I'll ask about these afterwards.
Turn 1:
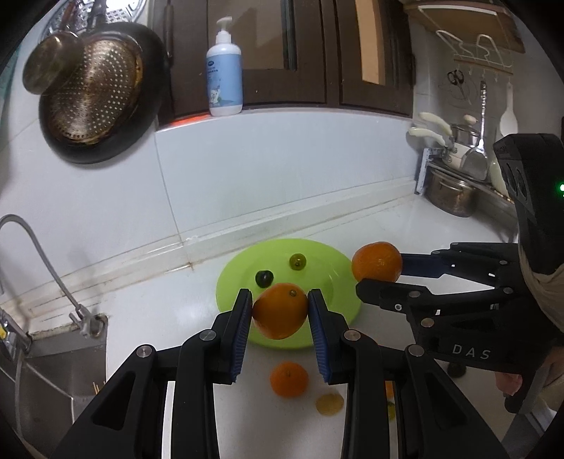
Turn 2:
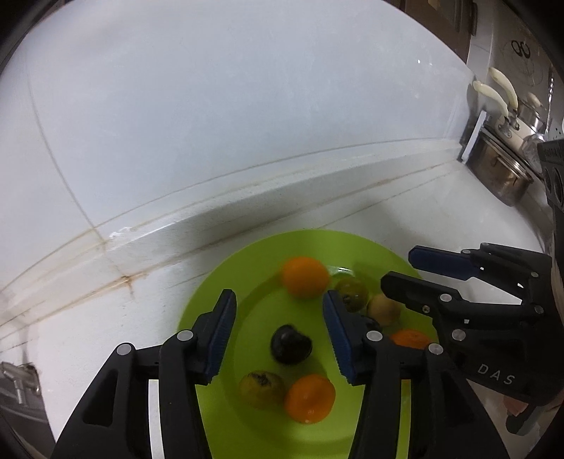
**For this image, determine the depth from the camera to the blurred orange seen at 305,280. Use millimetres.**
162 mm.

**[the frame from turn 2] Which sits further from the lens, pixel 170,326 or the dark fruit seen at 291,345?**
Pixel 170,326.

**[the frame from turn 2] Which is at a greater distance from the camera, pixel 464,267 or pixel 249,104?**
Pixel 249,104.

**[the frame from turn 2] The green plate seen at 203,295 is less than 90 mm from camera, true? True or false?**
False.

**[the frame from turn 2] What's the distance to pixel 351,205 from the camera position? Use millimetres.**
252 mm.

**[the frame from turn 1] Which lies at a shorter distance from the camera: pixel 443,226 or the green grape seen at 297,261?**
The green grape seen at 297,261.

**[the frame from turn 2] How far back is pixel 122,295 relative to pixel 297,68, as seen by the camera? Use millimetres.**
36 mm.

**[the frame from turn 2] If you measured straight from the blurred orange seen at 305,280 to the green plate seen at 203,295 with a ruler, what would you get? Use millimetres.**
78 mm.

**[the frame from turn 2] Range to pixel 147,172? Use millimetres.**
136 mm.

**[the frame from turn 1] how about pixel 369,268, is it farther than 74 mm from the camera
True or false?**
True.

